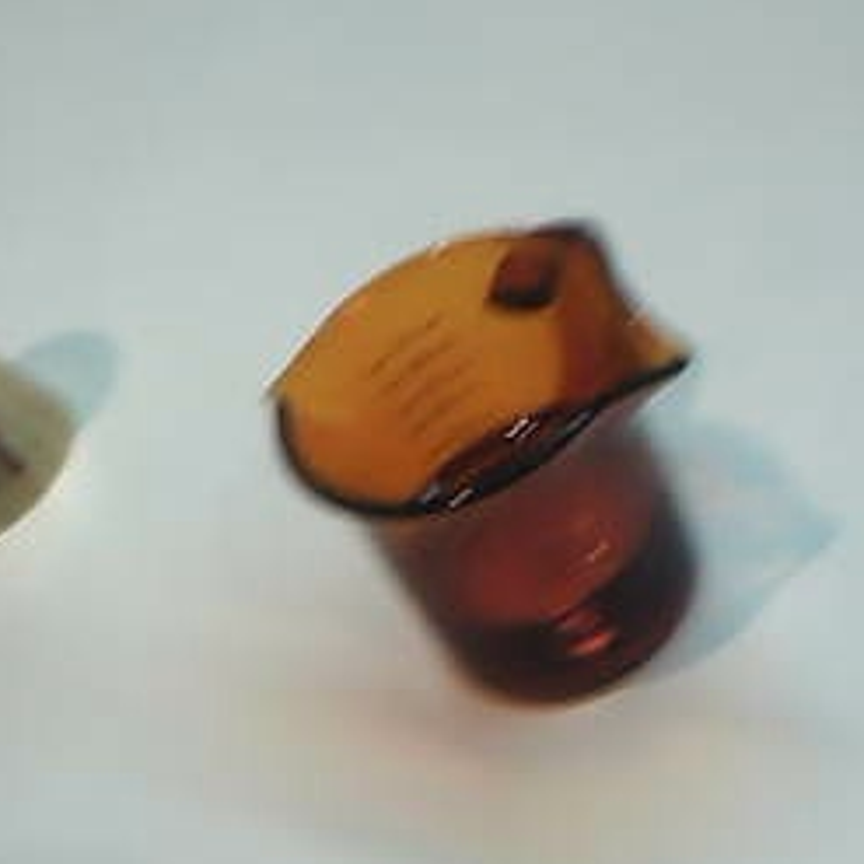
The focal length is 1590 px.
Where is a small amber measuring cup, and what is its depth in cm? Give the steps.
Location: (463, 400)
Edge pixels: (378, 276), (678, 622)
Span in pixels = √((678 − 378)² + (622 − 276)²) = 458 px
Real span ≈ 7.8 cm
Depth = focal length × real span / span in pixels = 1590 × 7.8 / 458 = 27.1 cm
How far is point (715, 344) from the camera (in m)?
0.31
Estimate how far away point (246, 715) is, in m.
0.31
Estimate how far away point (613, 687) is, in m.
0.27
